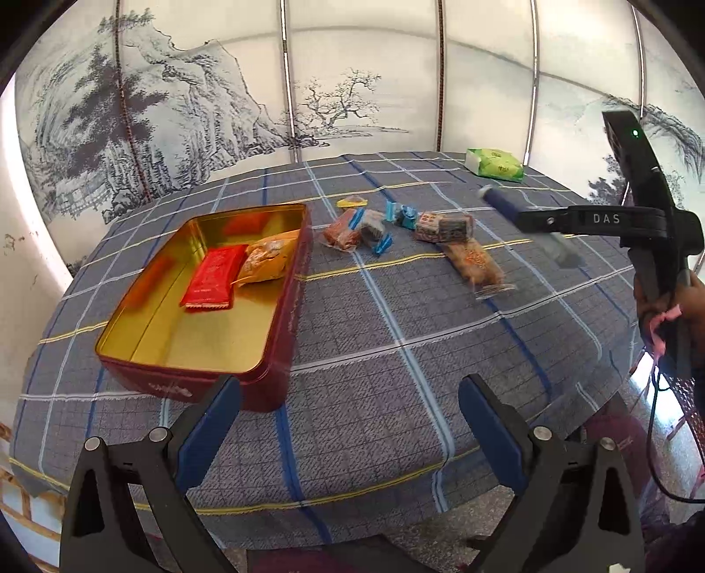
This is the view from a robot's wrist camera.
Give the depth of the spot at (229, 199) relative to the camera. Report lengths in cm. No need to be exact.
The spot at (229, 199) sits about 49 cm away.
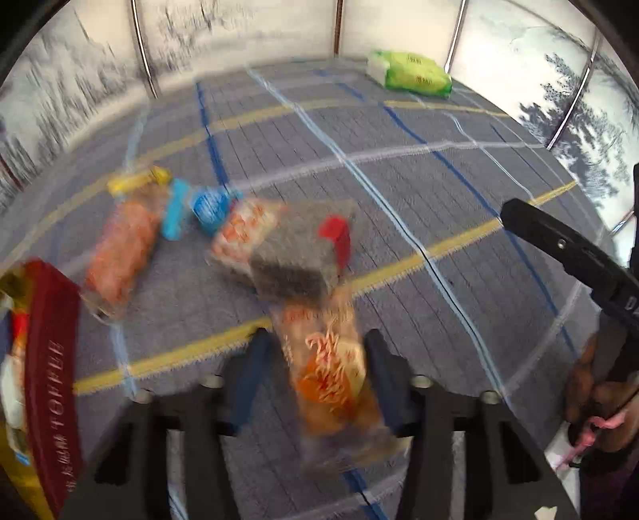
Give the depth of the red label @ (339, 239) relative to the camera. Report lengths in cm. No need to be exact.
The red label @ (339, 239) sits about 11 cm away.
